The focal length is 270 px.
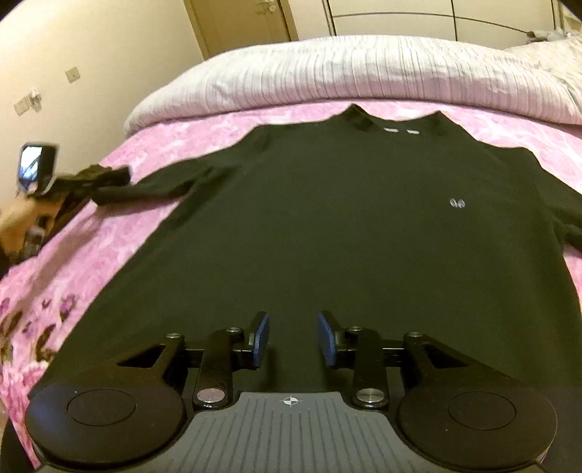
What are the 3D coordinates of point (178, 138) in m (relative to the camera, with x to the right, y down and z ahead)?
(-0.300, -0.303, 0.626)

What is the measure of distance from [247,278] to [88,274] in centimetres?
25.2

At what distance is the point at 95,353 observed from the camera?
0.181 meters

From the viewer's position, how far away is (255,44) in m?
1.627

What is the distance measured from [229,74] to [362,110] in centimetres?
43.6

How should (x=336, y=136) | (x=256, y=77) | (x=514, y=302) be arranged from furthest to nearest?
1. (x=256, y=77)
2. (x=336, y=136)
3. (x=514, y=302)

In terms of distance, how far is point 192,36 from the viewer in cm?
162.5

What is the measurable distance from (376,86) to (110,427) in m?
0.622

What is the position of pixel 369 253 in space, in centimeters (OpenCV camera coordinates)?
(6.4, 0.0, 22.1)

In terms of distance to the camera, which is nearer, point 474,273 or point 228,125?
point 474,273

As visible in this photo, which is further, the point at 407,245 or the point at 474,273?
the point at 407,245

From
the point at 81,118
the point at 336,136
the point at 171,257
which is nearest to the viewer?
the point at 171,257

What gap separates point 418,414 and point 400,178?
0.283 metres

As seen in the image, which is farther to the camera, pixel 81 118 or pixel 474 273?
pixel 81 118

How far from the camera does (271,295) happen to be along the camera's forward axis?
8.25 inches

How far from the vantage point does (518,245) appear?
0.598ft

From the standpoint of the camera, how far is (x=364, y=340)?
3.49 inches

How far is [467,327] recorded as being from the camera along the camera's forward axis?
0.502 feet

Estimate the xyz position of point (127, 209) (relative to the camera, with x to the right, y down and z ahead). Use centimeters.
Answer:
(-28.4, -7.6, 40.1)

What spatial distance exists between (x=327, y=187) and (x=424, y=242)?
0.129 m

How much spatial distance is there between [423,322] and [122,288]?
0.280 m

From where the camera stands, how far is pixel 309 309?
19.5cm

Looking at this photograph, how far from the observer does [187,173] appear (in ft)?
1.345
